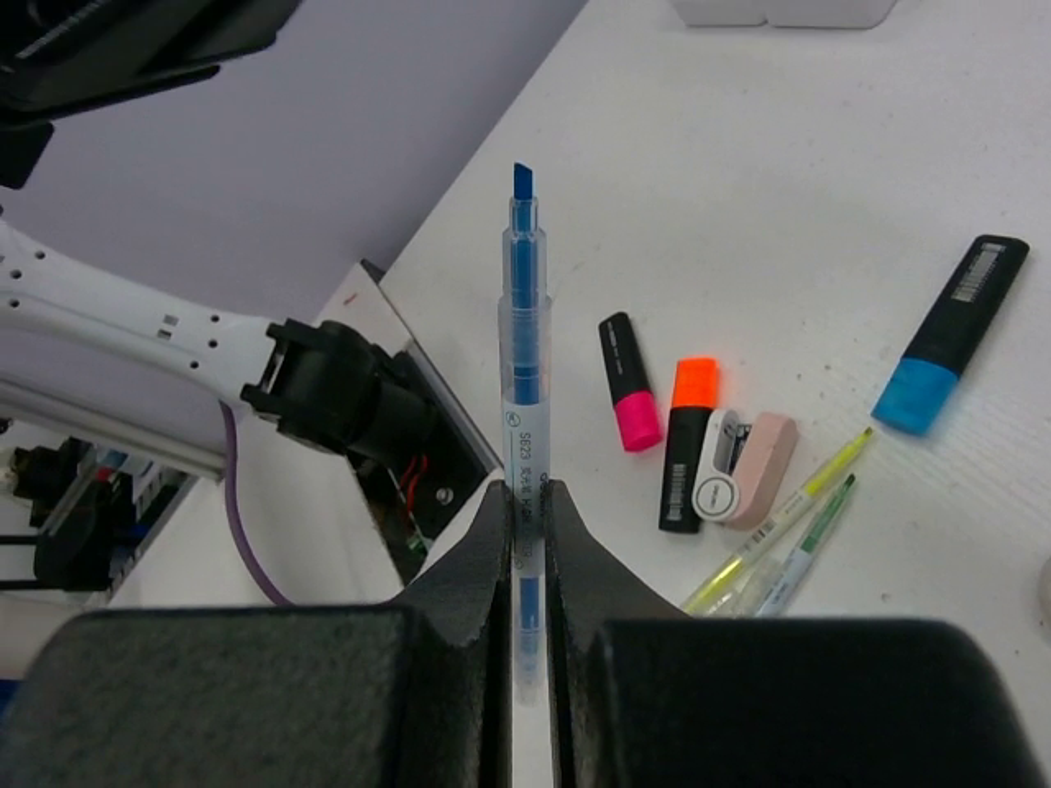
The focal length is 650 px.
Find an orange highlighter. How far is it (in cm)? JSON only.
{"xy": [695, 398], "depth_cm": 38.0}
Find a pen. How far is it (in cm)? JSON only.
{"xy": [779, 524], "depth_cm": 32.7}
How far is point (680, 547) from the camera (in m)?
0.366
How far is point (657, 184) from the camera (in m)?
0.493
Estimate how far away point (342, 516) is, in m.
0.592
